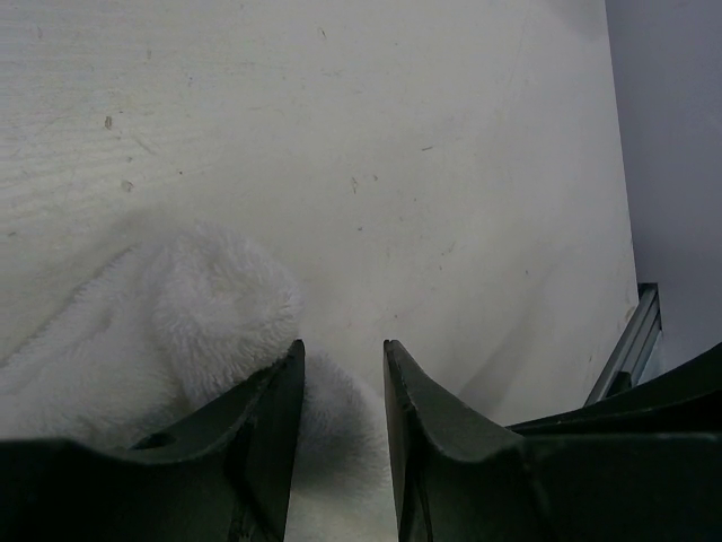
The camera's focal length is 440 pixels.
### So how far away from us is the spot at pixel (275, 77) in this picture?
170 mm

### So how far away from us is the spot at pixel (68, 142) in this picture?
121 mm

### So how far away from us is the spot at pixel (614, 156) in this picture?
502 mm

### So how far away from us is the spot at pixel (361, 376) in this picture?
202 mm

### So how far away from us is the spot at pixel (430, 516) in this picture?
56 mm

### So how far away from us is the spot at pixel (90, 115) in this picture?
125 mm

### At what distance from the camera does the spot at pixel (393, 182) appear?
220 mm

